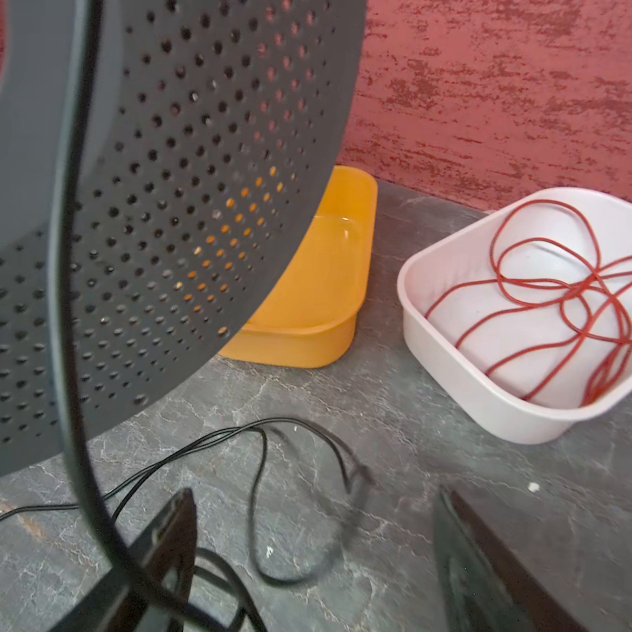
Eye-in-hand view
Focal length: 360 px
**Keeping the shallow yellow plastic tray seen at <299, 332> where it is, which way must the black perforated disc be moved to reach it, right or left?**
right

**If someone slid the black perforated disc over to the shallow yellow plastic tray seen at <299, 332>, would it travel up or down in the frame?**
down

**Quick one: is the shallow yellow plastic tray seen at <299, 332> closer to the lens than the black perforated disc, or farther?**
farther

